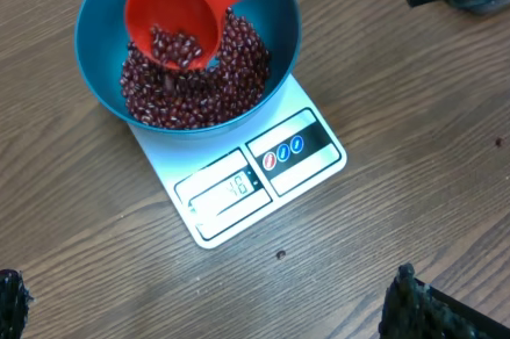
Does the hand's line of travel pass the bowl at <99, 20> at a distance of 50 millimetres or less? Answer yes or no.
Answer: No.
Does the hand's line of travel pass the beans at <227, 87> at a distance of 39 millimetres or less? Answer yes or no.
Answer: Yes.
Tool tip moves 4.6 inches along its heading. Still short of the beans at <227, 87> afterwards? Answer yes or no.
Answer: Yes.
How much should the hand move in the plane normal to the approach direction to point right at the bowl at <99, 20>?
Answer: The alignment correction needed for the bowl at <99, 20> in the gripper's own frame is 8.9 centimetres to the left and 3.9 centimetres up.
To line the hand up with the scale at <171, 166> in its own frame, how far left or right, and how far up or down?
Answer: Shift 3.4 centimetres to the left and 7.9 centimetres down.
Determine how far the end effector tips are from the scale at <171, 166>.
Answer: Close to 23.9 centimetres.
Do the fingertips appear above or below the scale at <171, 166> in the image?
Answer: The fingertips appear below the scale at <171, 166> in the image.
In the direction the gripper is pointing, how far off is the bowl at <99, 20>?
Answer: Approximately 24.8 centimetres.
